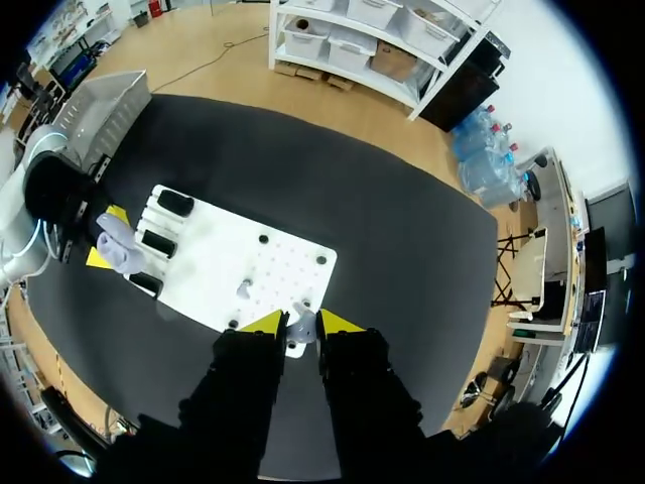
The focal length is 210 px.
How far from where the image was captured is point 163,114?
293 millimetres

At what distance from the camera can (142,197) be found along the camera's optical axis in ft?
0.868

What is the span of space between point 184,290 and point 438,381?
467mm

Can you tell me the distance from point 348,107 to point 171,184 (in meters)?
1.351

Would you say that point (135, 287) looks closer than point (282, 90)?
Yes

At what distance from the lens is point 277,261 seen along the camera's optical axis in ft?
0.898

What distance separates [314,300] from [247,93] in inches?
57.39

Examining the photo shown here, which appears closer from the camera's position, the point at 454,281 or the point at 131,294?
the point at 131,294

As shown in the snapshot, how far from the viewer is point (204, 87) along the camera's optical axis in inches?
45.21

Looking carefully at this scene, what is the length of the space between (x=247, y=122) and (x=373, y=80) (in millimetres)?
1355

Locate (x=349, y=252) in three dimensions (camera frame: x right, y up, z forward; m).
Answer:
(0.057, -0.025, 0.299)

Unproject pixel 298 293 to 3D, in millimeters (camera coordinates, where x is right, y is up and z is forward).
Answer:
(-14, -76, 270)

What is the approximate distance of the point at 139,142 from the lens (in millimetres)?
277

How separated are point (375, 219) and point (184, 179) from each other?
11.82 inches

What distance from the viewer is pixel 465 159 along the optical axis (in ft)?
4.014

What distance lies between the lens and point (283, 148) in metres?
0.313

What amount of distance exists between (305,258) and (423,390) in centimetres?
33.6

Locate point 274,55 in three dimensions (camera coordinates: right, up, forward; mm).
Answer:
(-251, 1303, 1126)

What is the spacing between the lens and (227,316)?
0.823 ft

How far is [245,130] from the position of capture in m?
0.310

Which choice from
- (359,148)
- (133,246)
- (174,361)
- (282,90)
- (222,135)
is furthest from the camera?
(282,90)

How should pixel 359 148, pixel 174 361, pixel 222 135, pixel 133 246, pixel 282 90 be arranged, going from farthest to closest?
pixel 282 90 → pixel 359 148 → pixel 222 135 → pixel 174 361 → pixel 133 246

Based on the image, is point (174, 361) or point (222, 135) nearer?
point (174, 361)
